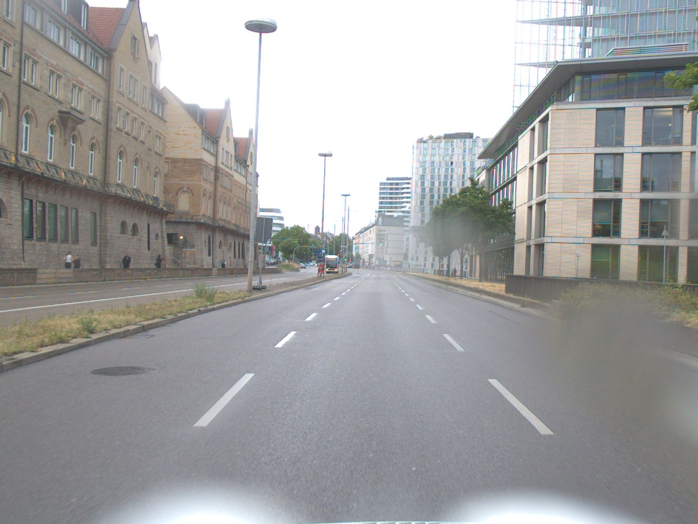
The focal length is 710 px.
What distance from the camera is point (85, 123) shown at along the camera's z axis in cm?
4928

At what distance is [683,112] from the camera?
621 inches

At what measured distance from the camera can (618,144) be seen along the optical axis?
59154 millimetres

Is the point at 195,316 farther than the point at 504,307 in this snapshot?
No

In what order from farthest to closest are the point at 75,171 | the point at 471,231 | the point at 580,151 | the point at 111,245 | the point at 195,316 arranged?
1. the point at 471,231
2. the point at 580,151
3. the point at 111,245
4. the point at 75,171
5. the point at 195,316

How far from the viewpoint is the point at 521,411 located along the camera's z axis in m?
7.38

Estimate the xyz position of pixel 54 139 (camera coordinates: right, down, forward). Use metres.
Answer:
(-19.14, -7.60, 46.98)

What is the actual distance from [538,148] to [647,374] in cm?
5862

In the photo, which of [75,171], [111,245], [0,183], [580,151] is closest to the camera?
[0,183]

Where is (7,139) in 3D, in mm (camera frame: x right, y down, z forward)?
(-19249, -6565, 40812)

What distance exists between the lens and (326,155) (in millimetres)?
72682

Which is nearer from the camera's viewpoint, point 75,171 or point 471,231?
point 75,171

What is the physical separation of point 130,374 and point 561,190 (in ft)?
183

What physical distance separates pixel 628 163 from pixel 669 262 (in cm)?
848

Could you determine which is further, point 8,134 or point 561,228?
point 561,228

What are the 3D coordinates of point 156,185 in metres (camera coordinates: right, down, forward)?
(-18.25, -6.92, 68.20)

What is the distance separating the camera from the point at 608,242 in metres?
59.1

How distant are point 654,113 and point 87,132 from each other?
44704 millimetres

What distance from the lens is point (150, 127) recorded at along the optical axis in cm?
6506

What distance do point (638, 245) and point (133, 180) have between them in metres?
42.3

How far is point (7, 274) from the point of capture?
33.3m

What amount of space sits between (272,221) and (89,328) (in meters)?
23.1

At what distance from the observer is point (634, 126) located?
58.3 m
